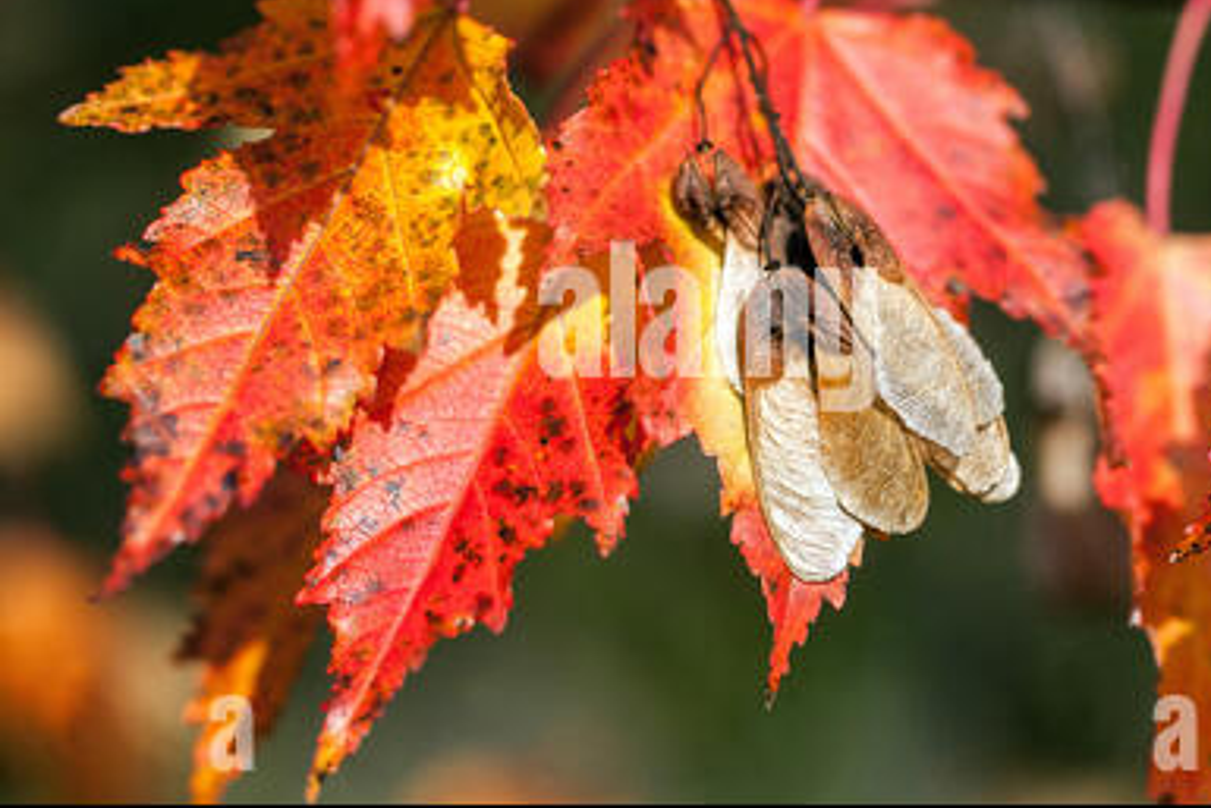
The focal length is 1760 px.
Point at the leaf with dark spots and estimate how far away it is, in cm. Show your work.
Position in the image: (294, 246)
Edge pixels: (111, 586), (432, 20)
Size in the image = √((432 − 111)² + (586 − 20)²) = 651 px
Actual size ≈ 4.9 cm
Distance = focal length × actual size / size in the image = 1760 × 4.9 / 651 = 13.2 cm
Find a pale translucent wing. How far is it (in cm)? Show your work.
Position in the image: (797, 473)
Edge pixels: (781, 344), (822, 580)
Size in the image = √((822 − 781)² + (580 − 344)²) = 240 px
Actual size ≈ 1.7 cm
Distance = focal length × actual size / size in the image = 1760 × 1.7 / 240 = 12.5 cm
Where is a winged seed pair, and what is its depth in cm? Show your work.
Position in the image: (838, 369)
Edge pixels: (718, 149), (920, 523)
Size in the image = √((920 − 718)² + (523 − 149)²) = 425 px
Actual size ≈ 3.2 cm
Distance = focal length × actual size / size in the image = 1760 × 3.2 / 425 = 13.3 cm
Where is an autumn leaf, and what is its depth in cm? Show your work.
Position in the image: (857, 146)
Edge pixels: (636, 20), (1077, 341)
Size in the image = √((1077 − 636)² + (341 − 20)²) = 545 px
Actual size ≈ 4.5 cm
Distance = focal length × actual size / size in the image = 1760 × 4.5 / 545 = 14.5 cm
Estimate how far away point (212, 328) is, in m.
0.13
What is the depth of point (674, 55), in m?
0.14
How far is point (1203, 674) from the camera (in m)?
0.15
